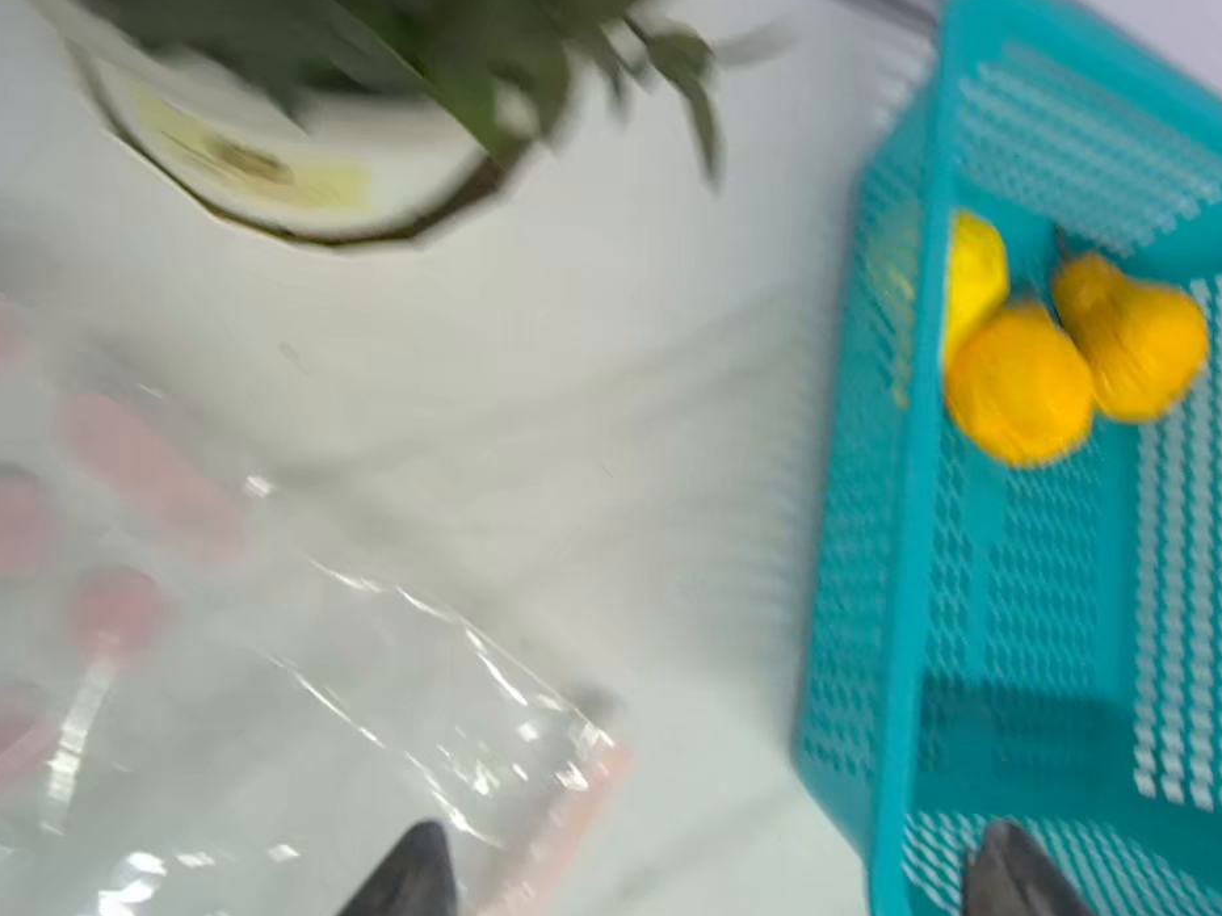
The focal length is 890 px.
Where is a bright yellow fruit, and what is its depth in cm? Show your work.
Location: (1138, 326)
Edges: (1110, 264), (1169, 407)
Apparent size = √((1169 − 1110)² + (407 − 264)²) = 155 px
Actual size ≈ 7.6 cm
Depth = focal length × actual size / apparent size = 890 × 7.6 / 155 = 43.6 cm
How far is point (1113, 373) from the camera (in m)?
0.452
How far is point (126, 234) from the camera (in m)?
0.293
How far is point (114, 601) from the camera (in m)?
0.274
